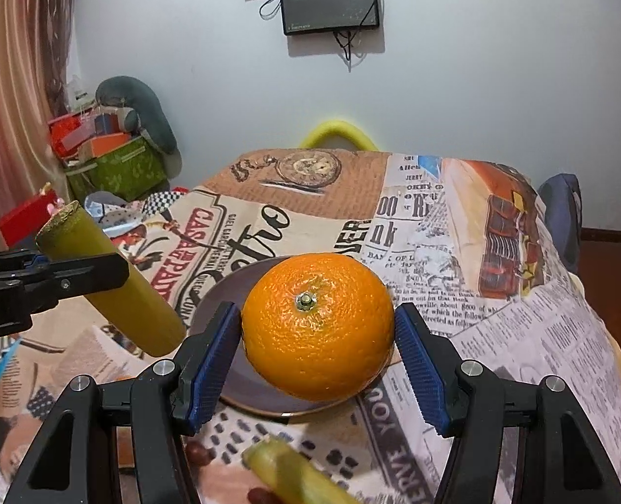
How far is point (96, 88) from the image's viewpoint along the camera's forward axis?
1364 mm

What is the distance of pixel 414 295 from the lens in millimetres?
319

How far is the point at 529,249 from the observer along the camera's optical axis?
1.169ft

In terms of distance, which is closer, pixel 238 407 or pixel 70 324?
pixel 238 407

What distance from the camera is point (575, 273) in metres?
0.963

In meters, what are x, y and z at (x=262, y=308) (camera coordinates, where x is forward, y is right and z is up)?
(0.112, -0.018, -0.021)

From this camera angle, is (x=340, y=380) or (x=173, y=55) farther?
(x=173, y=55)

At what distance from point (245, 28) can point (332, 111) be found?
56.9cm

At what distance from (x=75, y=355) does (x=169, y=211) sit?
11.15 inches

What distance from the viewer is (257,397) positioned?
0.732 ft

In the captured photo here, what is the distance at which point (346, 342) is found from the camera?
101mm

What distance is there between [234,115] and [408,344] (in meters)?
1.467

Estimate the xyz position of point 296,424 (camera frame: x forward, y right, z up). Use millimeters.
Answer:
(213, -12, -137)

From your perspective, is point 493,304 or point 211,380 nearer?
point 211,380

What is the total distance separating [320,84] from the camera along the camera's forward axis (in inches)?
45.55

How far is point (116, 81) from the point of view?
1.192 meters

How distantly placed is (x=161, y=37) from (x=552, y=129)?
1.962 m
